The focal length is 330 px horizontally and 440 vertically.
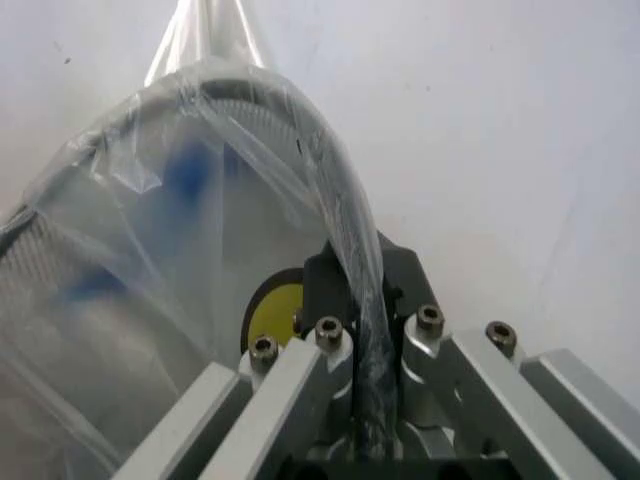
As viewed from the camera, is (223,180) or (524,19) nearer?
(223,180)

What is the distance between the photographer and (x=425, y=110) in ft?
1.040

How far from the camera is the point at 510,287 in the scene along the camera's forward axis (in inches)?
13.03

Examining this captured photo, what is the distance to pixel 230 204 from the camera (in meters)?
0.165

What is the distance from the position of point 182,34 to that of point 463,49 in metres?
0.287

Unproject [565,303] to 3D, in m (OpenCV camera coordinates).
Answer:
(0.249, 0.046, 0.319)

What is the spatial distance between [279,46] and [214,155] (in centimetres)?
22.6

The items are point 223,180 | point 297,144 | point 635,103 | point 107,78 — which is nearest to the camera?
point 297,144

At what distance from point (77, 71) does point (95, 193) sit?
0.374 meters

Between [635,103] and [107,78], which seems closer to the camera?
[635,103]

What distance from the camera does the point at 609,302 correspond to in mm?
306

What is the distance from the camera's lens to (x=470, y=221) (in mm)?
328

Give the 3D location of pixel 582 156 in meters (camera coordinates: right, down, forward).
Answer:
(0.239, -0.058, 0.286)

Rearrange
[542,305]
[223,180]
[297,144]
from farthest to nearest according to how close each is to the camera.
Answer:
[542,305] → [223,180] → [297,144]

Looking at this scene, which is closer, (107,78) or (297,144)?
(297,144)

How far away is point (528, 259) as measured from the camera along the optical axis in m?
0.320

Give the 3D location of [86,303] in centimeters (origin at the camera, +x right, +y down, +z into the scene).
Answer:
(-13.0, 2.6, 18.1)

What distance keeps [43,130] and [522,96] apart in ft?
2.072

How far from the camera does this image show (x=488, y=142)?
306 mm

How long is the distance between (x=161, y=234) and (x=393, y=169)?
0.240 m

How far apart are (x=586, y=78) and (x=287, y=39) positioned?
0.277 m

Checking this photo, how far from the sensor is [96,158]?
0.168 m

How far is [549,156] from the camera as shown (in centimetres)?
29.3
